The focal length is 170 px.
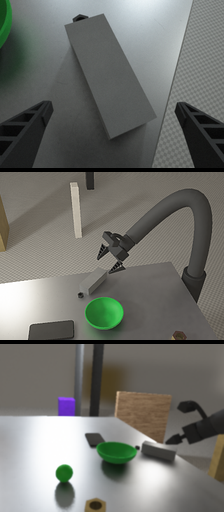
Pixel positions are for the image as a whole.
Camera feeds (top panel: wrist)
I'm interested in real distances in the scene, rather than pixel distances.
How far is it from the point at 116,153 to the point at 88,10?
17.6 centimetres

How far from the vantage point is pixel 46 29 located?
20.5 centimetres

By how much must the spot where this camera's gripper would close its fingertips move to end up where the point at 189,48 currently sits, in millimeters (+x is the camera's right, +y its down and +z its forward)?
(475, -231, 918)

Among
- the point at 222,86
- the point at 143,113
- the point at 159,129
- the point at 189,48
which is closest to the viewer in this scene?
the point at 143,113

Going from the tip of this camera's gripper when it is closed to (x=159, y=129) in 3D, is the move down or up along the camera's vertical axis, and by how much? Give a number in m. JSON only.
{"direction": "down", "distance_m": 0.032}

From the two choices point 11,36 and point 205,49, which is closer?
point 11,36

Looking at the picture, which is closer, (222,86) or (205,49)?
(222,86)

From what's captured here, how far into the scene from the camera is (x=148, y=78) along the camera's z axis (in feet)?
0.624

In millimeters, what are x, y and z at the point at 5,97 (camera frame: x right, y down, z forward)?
(-111, 14, 174)

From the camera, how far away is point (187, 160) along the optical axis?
2.633ft

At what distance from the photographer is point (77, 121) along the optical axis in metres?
0.169

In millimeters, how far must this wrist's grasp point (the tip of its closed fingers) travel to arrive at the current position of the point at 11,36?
167

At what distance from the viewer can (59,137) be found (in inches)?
6.42

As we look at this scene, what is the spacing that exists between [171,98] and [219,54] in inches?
17.29

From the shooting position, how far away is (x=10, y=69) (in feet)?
0.606

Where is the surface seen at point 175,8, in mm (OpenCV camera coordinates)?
(87, -102, 229)

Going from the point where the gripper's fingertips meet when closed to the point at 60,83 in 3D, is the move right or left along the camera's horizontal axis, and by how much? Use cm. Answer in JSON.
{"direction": "left", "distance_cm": 5.8}

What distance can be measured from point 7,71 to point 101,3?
144mm

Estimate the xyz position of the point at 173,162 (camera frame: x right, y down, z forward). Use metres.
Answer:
(0.290, 0.371, 0.796)

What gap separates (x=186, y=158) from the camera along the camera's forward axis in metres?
0.806

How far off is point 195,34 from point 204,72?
0.267 meters

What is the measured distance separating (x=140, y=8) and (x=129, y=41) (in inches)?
2.16

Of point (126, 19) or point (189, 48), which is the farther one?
point (189, 48)

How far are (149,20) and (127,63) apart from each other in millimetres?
96

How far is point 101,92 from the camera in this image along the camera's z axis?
0.476 ft

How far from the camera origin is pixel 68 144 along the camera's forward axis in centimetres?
16.2

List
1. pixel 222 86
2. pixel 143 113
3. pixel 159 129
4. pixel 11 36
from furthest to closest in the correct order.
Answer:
pixel 222 86 > pixel 11 36 > pixel 159 129 > pixel 143 113
